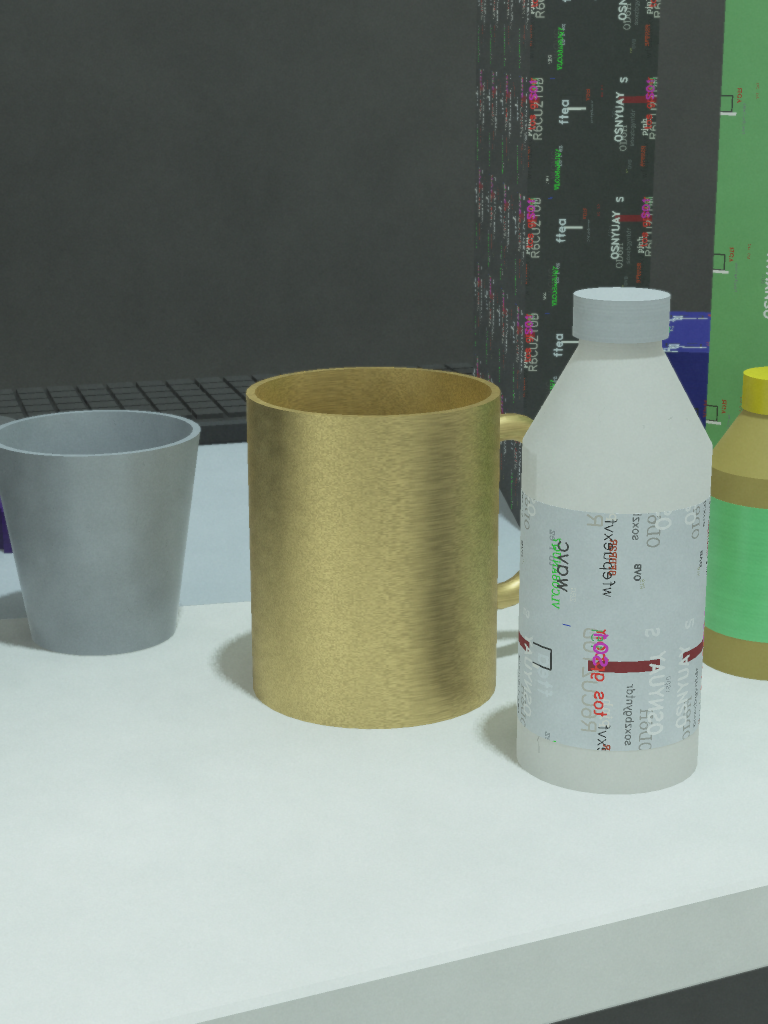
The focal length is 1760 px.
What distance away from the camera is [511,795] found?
0.562m

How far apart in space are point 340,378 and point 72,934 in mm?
263

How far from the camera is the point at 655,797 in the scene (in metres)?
0.560

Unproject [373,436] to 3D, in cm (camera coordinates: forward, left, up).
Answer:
(58.8, 0.4, 2.5)

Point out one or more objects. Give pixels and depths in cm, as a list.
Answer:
- mug (376,543): 59.7 cm
- bottle (613,559): 54.2 cm

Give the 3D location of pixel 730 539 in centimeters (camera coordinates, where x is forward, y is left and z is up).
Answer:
(65.4, -12.9, -1.0)

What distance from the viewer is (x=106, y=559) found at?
0.672 meters

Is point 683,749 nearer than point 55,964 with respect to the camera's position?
No

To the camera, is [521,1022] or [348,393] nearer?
[521,1022]

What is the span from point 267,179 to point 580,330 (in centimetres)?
91.8

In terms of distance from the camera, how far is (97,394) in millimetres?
1094

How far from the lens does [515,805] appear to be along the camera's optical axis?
555mm

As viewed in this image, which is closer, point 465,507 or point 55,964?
point 55,964

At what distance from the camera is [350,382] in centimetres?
67.1

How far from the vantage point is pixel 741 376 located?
2.328 ft

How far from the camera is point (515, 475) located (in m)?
0.870

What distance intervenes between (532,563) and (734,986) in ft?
3.961

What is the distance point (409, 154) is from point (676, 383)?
962mm
